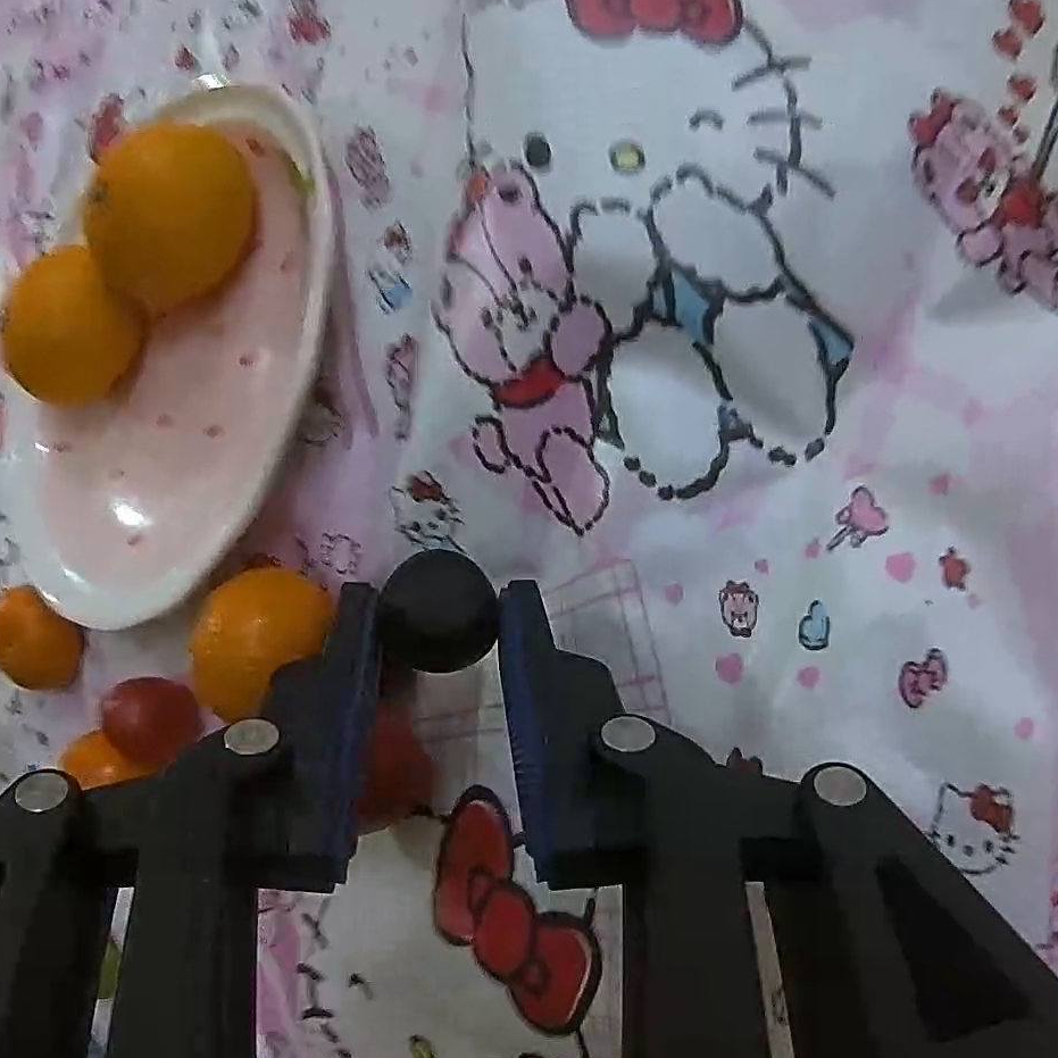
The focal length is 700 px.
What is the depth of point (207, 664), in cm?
15.8
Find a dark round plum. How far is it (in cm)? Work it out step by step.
Location: (436, 611)
Opposite edges: (437, 549), (437, 674)
Apparent span = 674 - 549 = 125 px
Physical span ≈ 2.3 cm
Distance from the camera = focal length × physical span / apparent span = 700 × 2.3 / 125 = 12.9 cm
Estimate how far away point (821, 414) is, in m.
0.12
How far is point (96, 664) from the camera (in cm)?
24.1
